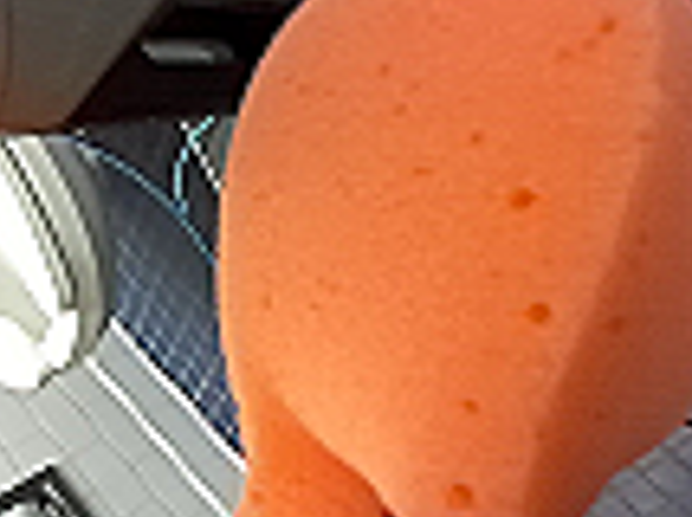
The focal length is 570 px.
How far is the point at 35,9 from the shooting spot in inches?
5.83

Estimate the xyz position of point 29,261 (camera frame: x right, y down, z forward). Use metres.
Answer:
(-0.469, 0.005, 0.830)

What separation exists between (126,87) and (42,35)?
1.58 inches

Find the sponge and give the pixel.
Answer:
[494, 261]

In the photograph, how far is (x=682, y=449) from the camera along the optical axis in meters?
0.726

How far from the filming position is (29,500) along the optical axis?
1.051 meters

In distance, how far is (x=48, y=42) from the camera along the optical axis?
0.154m

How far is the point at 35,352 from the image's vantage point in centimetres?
79.4

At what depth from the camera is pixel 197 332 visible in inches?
44.88

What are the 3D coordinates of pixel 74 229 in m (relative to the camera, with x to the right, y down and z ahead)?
(-0.311, -0.033, 0.644)

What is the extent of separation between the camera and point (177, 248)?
108.9 centimetres

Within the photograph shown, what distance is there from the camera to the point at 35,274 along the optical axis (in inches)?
32.55
